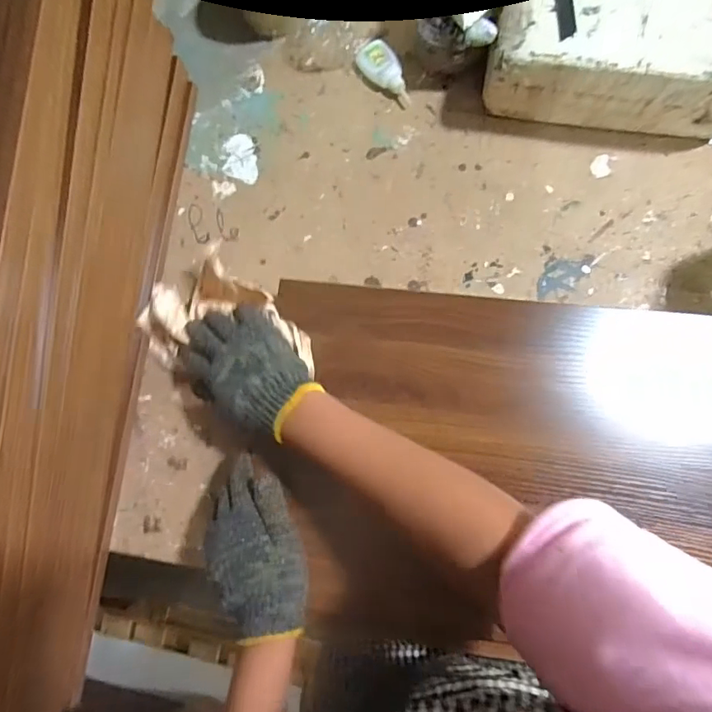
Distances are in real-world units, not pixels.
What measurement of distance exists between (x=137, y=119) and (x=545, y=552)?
53.3 cm

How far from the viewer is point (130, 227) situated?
1.632ft

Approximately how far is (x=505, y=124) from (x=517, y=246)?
152 millimetres

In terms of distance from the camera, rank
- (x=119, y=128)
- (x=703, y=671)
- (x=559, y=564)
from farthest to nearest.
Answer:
1. (x=119, y=128)
2. (x=559, y=564)
3. (x=703, y=671)

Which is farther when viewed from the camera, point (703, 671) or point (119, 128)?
point (119, 128)

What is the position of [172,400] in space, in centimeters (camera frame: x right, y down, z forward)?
(-20.8, 5.1, 55.1)

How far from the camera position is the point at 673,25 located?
18.68 inches

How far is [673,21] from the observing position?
475mm

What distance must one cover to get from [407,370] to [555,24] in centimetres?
37.6

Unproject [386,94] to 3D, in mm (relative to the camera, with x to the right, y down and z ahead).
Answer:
(37, -321, 598)

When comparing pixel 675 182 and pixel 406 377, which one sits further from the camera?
pixel 675 182

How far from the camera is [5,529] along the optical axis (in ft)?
1.133

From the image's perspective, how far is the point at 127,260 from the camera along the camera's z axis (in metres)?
0.495

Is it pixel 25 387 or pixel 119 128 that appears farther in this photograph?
pixel 119 128

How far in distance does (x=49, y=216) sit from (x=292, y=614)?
1.254ft

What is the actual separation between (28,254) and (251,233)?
262mm

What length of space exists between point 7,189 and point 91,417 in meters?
0.208

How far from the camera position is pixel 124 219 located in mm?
482

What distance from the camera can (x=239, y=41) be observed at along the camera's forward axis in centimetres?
61.8

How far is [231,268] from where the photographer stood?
57.1 centimetres

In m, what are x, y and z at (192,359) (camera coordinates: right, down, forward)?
(-0.171, 0.004, 0.508)

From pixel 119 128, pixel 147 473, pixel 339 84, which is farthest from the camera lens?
pixel 339 84

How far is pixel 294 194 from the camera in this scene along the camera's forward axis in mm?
586
